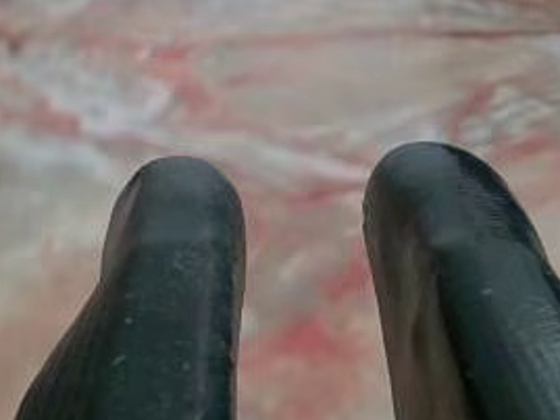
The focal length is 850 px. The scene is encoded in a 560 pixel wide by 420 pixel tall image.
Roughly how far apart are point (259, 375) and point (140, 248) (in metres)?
0.24

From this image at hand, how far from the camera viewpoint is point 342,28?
2.237 feet

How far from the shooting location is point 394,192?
0.10 metres

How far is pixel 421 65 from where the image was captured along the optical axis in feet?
1.99

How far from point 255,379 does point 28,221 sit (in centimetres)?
15.5

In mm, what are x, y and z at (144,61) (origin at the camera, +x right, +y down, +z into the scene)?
(-98, -106, 601)

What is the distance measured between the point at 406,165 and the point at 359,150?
385mm

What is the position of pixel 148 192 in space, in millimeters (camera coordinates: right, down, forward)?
(-15, -2, 96)

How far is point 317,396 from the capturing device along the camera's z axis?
0.31 metres

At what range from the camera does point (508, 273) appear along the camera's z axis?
7.5 cm

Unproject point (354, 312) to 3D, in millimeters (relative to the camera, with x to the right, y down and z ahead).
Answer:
(30, 43, 353)

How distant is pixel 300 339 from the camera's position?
13.28 inches

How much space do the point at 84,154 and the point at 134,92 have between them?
0.09 metres

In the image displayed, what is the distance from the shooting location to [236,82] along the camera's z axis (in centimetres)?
56.9

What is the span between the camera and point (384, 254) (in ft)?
0.32

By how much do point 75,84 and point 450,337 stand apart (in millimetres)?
519

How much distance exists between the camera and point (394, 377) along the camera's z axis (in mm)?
96
